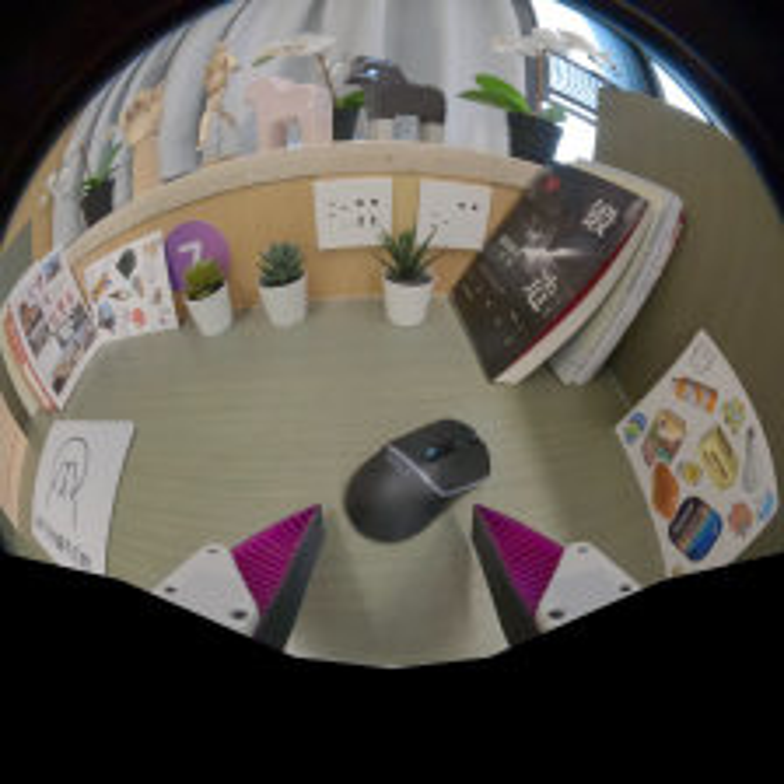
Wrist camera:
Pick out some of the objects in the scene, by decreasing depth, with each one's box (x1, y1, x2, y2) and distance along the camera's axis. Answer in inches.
small potted succulent: [374, 224, 438, 326], 13.1 in
white power outlet: [416, 178, 494, 248], 12.3 in
small potted succulent: [259, 242, 308, 326], 11.9 in
white power outlet: [315, 178, 392, 248], 11.9 in
small potted succulent: [186, 259, 231, 336], 11.8 in
purple round card: [164, 220, 231, 294], 11.4 in
black book: [452, 164, 648, 385], 8.6 in
black computer mouse: [343, 420, 490, 542], 7.1 in

